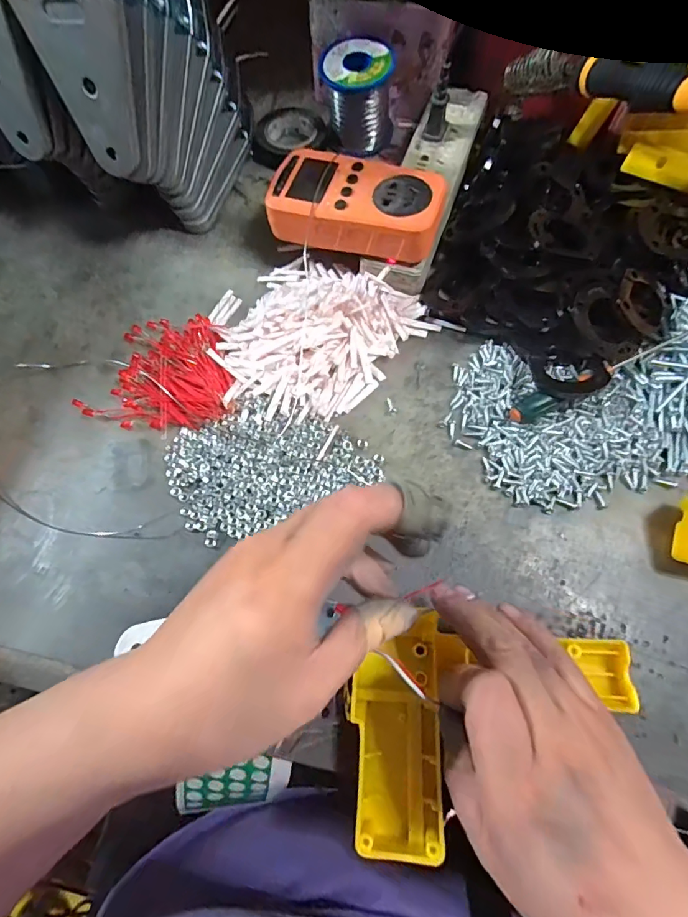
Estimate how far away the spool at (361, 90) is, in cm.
41.9
